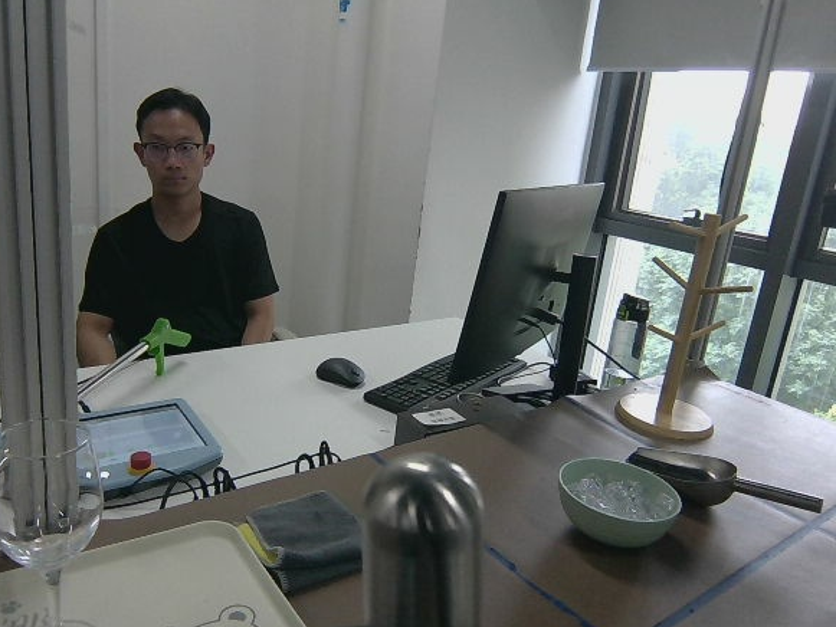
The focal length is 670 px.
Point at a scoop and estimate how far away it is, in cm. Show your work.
Position in the image: (707, 479)
Edges: (720, 502), (729, 463)
Apparent span = √((729 − 720)² + (502 − 463)²) = 40 px
Real span ≈ 5.1 cm
Depth = focal length × real span / apparent span = 670 × 5.1 / 40 = 85.4 cm
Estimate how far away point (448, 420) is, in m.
1.108
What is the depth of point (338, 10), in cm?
260.5
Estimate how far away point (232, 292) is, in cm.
184.4
